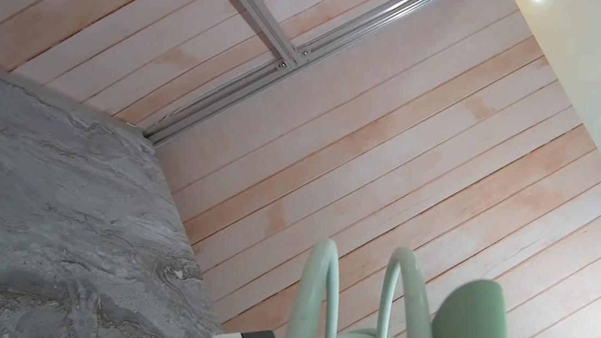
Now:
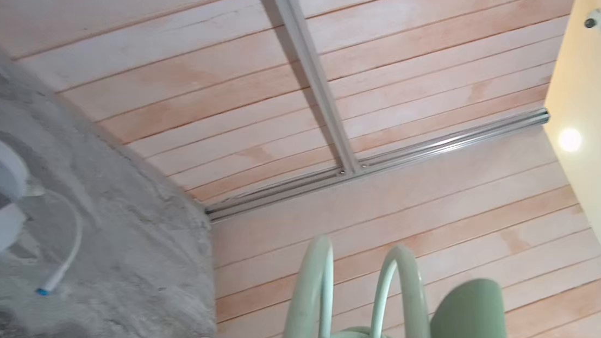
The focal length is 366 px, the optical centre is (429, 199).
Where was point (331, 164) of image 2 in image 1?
[268, 57]
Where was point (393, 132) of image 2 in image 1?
[328, 7]
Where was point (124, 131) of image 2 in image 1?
[1, 54]
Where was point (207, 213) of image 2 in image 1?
[147, 136]
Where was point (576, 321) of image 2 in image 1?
[547, 177]
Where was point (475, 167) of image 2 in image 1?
[429, 33]
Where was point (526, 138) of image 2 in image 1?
out of view
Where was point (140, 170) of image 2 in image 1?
[41, 98]
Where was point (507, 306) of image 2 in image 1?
[479, 174]
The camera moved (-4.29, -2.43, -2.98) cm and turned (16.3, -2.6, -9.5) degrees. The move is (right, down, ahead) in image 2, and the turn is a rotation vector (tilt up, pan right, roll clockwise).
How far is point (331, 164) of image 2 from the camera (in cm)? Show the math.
In image 1: (268, 57)
Lens distortion: small, but non-square pixels can throw off triangulation
Depth ≈ 97.4 cm
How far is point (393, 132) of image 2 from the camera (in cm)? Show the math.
In image 1: (328, 7)
Lens distortion: small, but non-square pixels can throw off triangulation
Depth ≈ 94.4 cm
